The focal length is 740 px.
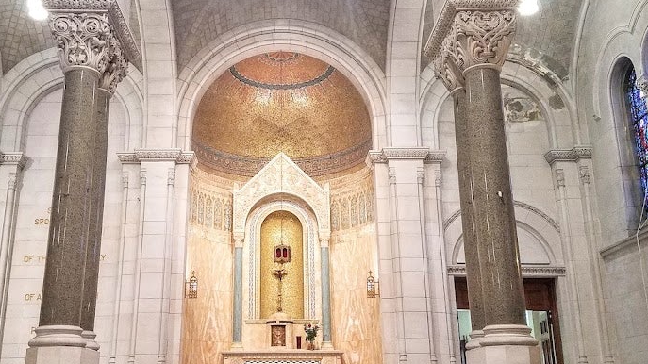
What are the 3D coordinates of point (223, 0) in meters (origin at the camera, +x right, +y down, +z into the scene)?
(-2.10, -3.78, 15.11)

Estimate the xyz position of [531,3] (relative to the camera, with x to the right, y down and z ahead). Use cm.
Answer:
(327, -283, 1166)

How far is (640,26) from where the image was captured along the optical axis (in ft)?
43.4

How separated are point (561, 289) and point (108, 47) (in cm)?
1013

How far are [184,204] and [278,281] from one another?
174 inches

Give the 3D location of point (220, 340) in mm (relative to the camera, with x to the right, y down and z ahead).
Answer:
(-2408, 3672, 17135)

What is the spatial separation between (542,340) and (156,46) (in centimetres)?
1037

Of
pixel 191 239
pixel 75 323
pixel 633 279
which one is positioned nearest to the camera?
pixel 75 323

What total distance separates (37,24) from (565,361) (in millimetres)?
12505

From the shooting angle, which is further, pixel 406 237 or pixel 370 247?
pixel 370 247

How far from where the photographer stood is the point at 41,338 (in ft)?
25.8

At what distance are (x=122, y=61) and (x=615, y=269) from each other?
9.92 m

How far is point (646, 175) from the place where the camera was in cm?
1379

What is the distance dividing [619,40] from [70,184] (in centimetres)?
1057

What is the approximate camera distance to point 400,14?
15.2 metres

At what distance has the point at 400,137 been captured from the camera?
15.3 metres

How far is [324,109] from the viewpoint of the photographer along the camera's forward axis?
19138 mm

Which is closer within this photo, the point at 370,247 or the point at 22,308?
the point at 22,308

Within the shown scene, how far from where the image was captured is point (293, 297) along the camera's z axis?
1844 cm

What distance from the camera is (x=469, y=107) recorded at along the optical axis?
29.6 feet

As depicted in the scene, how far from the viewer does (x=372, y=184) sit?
17135 millimetres

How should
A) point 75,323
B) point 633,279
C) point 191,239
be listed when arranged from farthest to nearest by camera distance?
1. point 191,239
2. point 633,279
3. point 75,323

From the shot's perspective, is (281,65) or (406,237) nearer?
(406,237)
